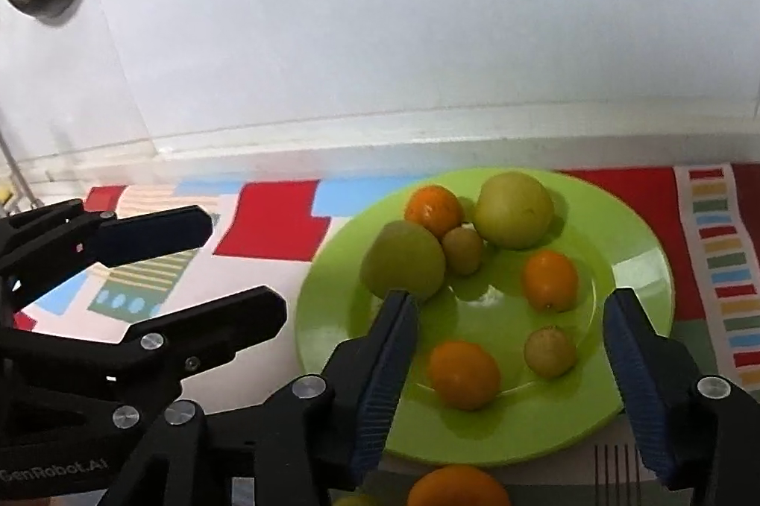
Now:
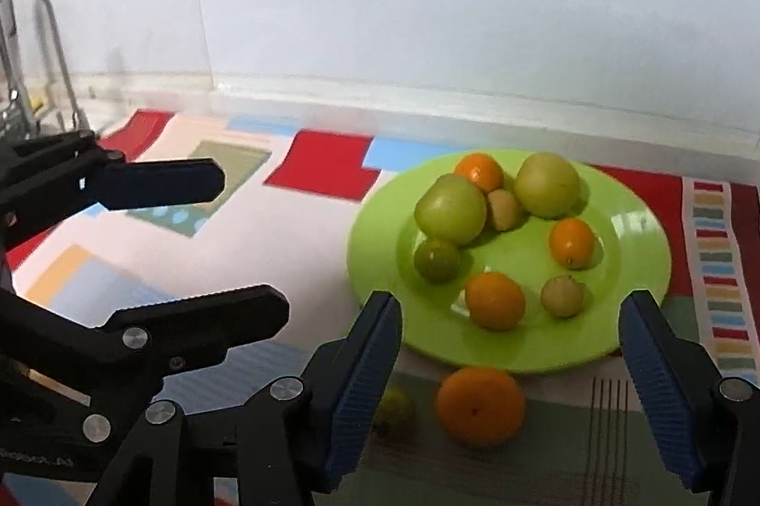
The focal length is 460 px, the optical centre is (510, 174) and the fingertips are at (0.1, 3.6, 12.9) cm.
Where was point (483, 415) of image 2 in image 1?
out of view
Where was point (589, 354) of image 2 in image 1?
[591, 423]
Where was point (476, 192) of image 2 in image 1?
[428, 237]
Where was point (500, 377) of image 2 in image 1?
[475, 479]
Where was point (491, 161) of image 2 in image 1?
[445, 193]
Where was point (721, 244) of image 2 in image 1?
[731, 242]
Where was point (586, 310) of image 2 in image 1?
[581, 360]
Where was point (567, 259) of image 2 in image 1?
[547, 305]
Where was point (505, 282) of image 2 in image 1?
[470, 349]
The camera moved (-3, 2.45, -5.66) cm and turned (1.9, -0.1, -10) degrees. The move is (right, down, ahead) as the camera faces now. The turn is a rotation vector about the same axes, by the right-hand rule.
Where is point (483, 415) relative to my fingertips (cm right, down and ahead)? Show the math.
In image 1: out of view, so can't triangulate
Estimated depth: about 18.8 cm
Right of the camera: about -1.2 cm
Down from the camera: about 10.9 cm
From the fingertips = (right, down, depth) - fingertips = (-1.2, 10.9, 18.8) - (0.1, 3.6, 12.9) = (-1.3, 7.3, 5.9) cm
If I closed now, would that point be between the fingertips? no
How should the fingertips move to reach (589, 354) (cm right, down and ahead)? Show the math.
In image 1: (591, 423)
Lens distortion: too large to triangulate
Estimated depth: about 23.1 cm
Right of the camera: about 4.2 cm
Down from the camera: about 9.6 cm
From the fingertips = (right, down, depth) - fingertips = (4.2, 9.6, 23.1) - (0.1, 3.6, 12.9) = (4.1, 6.0, 10.2) cm
If I closed now, would that point be between the fingertips? no
